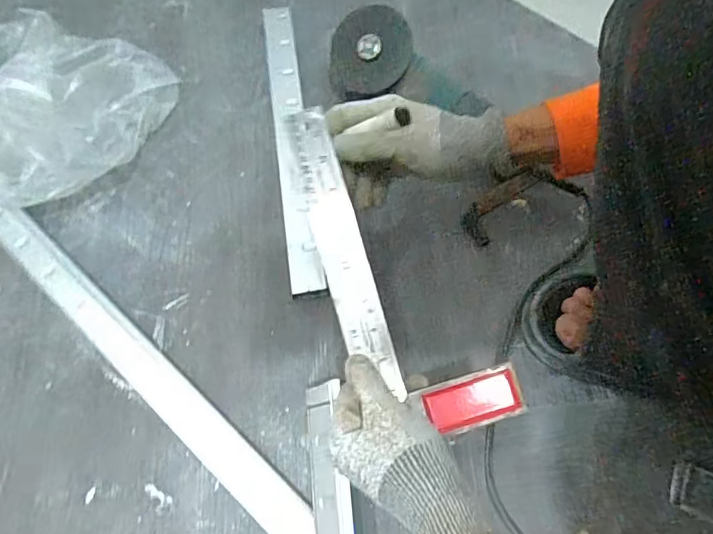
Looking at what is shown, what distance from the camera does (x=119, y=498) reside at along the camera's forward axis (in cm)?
52.2

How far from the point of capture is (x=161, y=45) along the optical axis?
0.751 metres

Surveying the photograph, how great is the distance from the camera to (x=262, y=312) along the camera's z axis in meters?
0.588

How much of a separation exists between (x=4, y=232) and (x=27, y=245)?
0.031 m

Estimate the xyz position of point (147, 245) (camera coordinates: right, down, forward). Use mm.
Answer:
(-235, -24, 626)

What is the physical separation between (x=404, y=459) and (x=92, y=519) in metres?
0.335

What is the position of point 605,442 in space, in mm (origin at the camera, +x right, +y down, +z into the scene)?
(248, 176, 513)

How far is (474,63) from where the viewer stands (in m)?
0.702

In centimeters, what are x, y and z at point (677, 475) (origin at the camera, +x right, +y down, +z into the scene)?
(30.8, 20.0, 48.6)

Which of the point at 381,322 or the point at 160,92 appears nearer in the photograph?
the point at 381,322

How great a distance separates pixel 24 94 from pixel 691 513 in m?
0.833

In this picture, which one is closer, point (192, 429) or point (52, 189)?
point (192, 429)

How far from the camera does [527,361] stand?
536 mm

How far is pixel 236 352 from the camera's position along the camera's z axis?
0.572m

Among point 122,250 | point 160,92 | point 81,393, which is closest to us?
point 81,393

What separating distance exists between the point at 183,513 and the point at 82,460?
0.370 feet

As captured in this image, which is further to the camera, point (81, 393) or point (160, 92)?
point (160, 92)

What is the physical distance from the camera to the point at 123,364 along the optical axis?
562 mm

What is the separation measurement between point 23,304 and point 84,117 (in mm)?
215

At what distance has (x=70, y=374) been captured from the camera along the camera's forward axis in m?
0.568

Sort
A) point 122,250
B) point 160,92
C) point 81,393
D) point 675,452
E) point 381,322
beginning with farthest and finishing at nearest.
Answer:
point 160,92
point 122,250
point 81,393
point 675,452
point 381,322

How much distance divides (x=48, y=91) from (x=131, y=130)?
10.6cm

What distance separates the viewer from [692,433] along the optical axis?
49.1cm
